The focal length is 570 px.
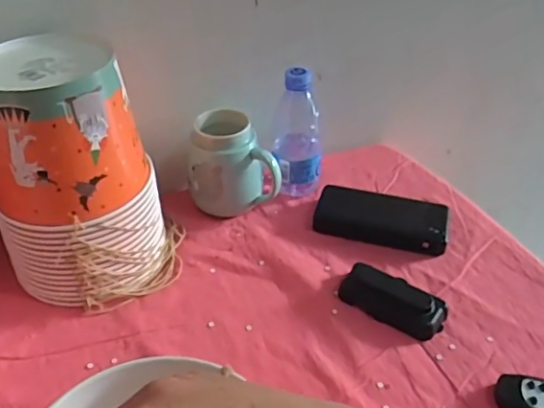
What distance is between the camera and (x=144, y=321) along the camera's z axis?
1.911 feet

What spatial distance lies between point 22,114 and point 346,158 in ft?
1.49

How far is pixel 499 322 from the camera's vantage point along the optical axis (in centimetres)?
58.7

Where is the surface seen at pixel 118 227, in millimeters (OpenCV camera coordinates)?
(-151, 23, 564)

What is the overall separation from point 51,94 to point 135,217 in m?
0.15

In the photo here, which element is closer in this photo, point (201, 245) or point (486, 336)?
point (486, 336)

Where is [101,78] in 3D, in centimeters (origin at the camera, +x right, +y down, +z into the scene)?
(-15.5, -11.4, 52.0)

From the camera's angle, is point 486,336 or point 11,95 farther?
point 486,336

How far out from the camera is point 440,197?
0.74 m

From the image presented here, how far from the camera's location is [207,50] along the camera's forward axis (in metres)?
0.68

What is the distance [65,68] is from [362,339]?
38.5 cm

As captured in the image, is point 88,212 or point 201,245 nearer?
point 88,212

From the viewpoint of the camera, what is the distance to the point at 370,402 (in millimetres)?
512

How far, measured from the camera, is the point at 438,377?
532 millimetres

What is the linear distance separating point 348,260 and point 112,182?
27.3cm

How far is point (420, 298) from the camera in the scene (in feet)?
1.92

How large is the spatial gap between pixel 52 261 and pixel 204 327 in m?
0.16

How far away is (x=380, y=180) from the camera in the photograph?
2.550 feet

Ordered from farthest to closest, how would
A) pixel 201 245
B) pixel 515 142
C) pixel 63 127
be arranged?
pixel 515 142
pixel 201 245
pixel 63 127

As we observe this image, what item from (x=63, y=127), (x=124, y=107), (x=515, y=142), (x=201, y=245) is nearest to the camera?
(x=63, y=127)

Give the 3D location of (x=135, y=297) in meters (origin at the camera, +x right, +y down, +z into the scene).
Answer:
(-0.144, 0.099, 0.606)

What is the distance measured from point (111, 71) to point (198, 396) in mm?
368

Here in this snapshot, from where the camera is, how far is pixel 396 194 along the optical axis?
756 millimetres
